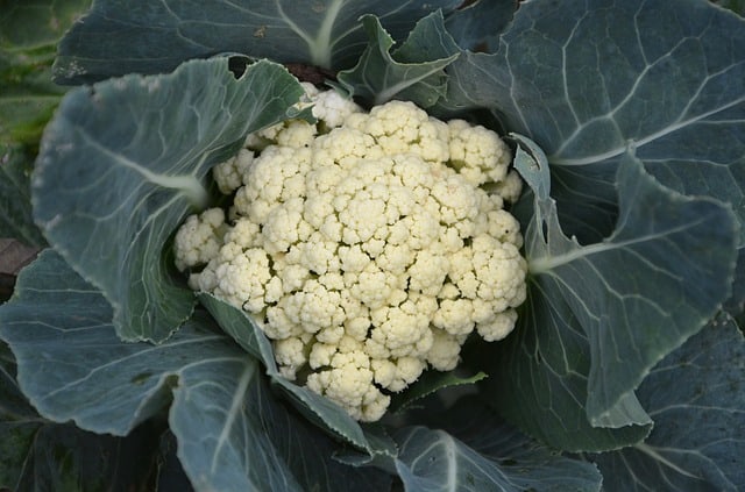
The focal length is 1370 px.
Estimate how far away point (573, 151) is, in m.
0.689
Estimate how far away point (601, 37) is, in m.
0.654
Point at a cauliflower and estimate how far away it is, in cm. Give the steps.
Pixel: (363, 246)
Endpoints: (175, 246), (520, 246)
Size in pixels = 520 - 175 = 345 px
Real size ≈ 17.0 cm
Depth = focal length · real size / size in pixels = 1370 · 17.0 / 345 = 67.5 cm
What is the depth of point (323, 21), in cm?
68.7
